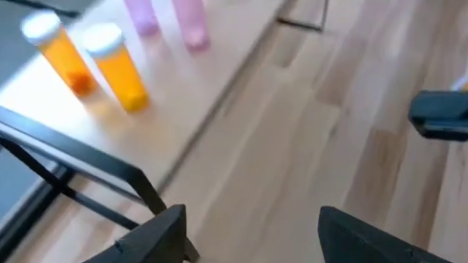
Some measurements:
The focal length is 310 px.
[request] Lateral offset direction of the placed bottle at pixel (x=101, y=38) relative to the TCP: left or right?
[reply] It's left for the placed bottle at pixel (x=101, y=38).
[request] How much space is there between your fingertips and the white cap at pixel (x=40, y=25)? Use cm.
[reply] 21 centimeters, roughly.
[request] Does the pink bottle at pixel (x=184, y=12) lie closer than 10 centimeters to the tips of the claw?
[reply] Nope
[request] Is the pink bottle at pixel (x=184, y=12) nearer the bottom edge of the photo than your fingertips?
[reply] Nope.
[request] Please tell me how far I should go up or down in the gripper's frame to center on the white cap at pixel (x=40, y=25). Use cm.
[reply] The gripper should go 8 centimeters up.
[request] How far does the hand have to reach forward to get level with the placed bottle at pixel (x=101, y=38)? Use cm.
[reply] 12 centimeters along the approach axis.
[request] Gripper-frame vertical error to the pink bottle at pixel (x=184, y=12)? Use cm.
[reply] It's 9 centimeters up.
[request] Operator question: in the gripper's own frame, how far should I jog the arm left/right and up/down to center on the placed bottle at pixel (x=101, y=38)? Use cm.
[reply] Move 9 centimeters left and 7 centimeters up.
